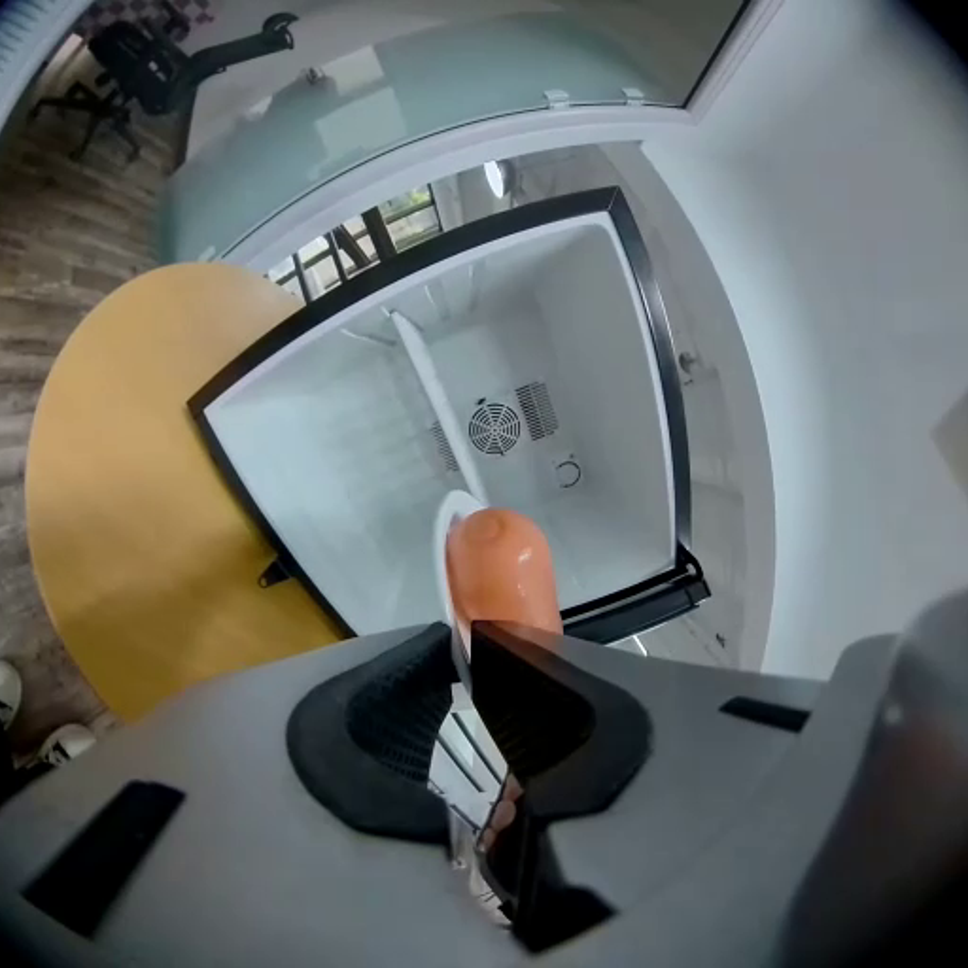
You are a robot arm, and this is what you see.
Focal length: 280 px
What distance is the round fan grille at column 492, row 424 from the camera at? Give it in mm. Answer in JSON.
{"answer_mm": 432}
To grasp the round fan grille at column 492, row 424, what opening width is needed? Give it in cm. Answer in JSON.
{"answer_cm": 7.6}
